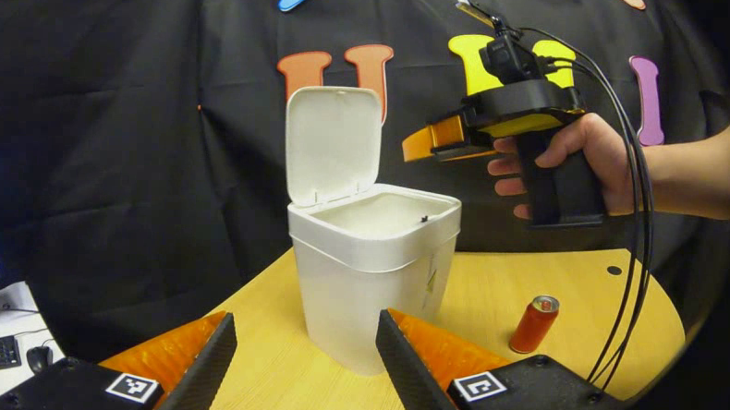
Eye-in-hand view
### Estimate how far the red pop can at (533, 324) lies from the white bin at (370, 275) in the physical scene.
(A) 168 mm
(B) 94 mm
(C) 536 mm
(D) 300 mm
D

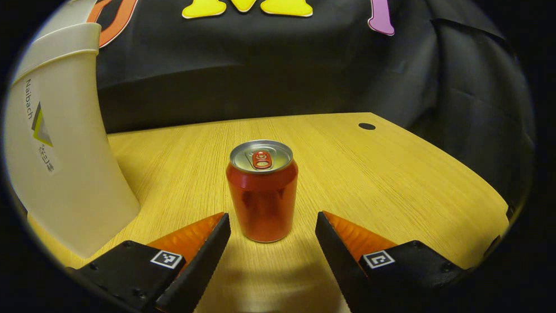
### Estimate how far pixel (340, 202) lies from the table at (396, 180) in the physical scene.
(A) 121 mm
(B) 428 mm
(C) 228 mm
A

